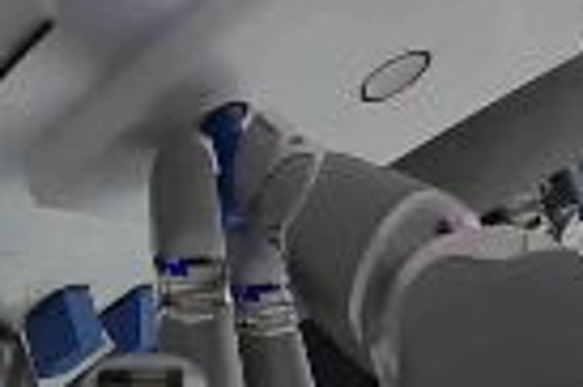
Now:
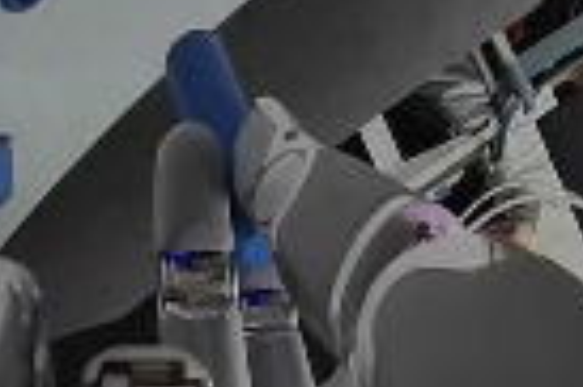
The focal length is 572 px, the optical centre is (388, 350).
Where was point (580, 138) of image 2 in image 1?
out of view
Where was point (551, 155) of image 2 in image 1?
out of view
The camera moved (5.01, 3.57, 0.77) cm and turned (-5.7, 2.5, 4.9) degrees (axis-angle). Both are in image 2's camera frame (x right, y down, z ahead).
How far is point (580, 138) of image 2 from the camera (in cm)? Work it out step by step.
In image 1: out of view, so can't triangulate
Depth by eye: about 137.3 cm
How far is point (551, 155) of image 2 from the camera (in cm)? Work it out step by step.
In image 1: out of view, so can't triangulate
Depth by eye: about 138.8 cm
